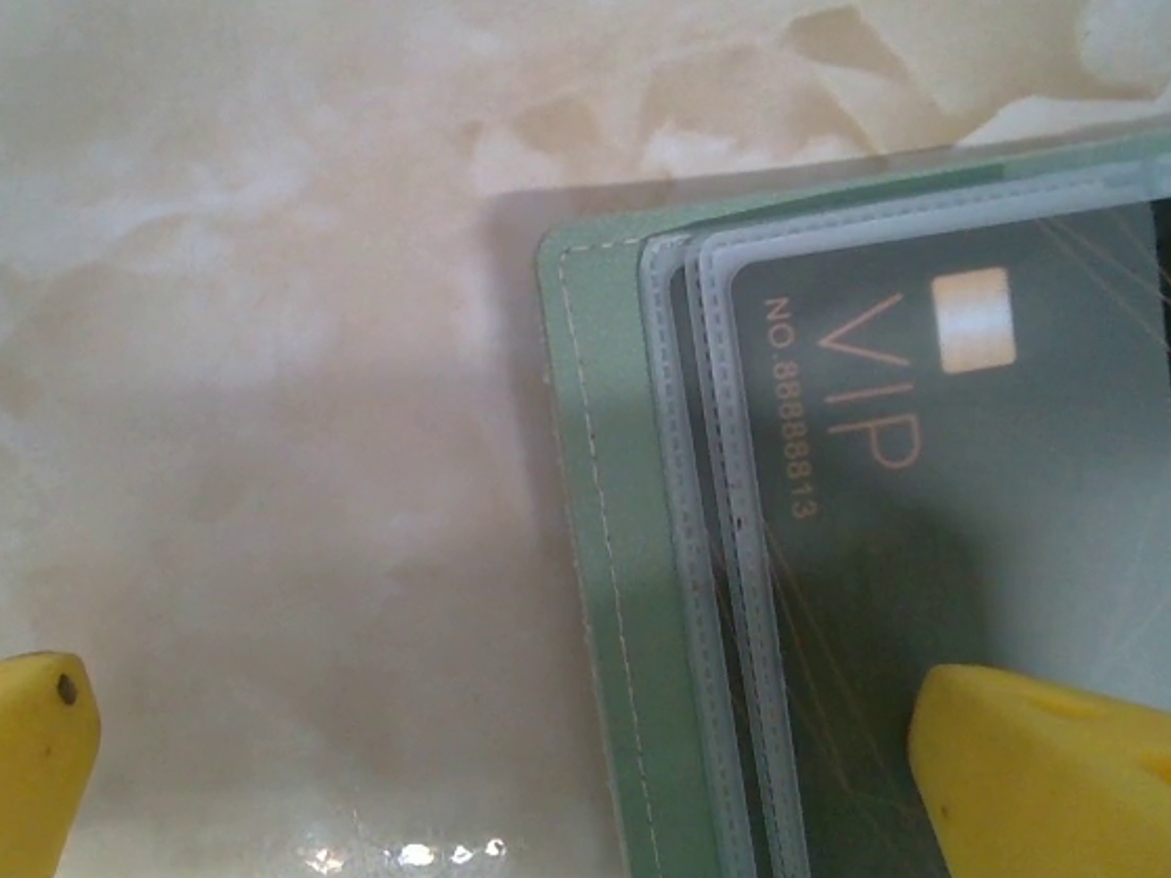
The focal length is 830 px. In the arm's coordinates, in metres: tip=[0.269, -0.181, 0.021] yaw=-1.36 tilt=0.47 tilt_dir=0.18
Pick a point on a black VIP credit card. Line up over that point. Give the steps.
Black VIP credit card: pixel (931, 457)
Going straight down, the gripper lands at: (502, 672)
Error right in the image: about 0.048 m
Error up in the image: about 0.028 m
Image right, in the arm's axes = (cos(yaw), sin(yaw)) = (cos(-1.36), sin(-1.36)) = (0.209, -0.978)
Image up, in the arm's axes = (-sin(yaw), cos(yaw)) = (0.978, 0.209)
Move = error right * image right + error up * image up = 0.048 * (0.209, -0.978) + 0.028 * (0.978, 0.209) = (0.037, -0.041) m
Goal = tip + move = (0.269, -0.181) + (0.037, -0.041) = (0.306, -0.222) m
Length of the move = sqrt(0.037^2 + (-0.041)^2) = 0.055 m
Lined up before the move (within 0.02 m)? 0.055 >= 0.02, so no
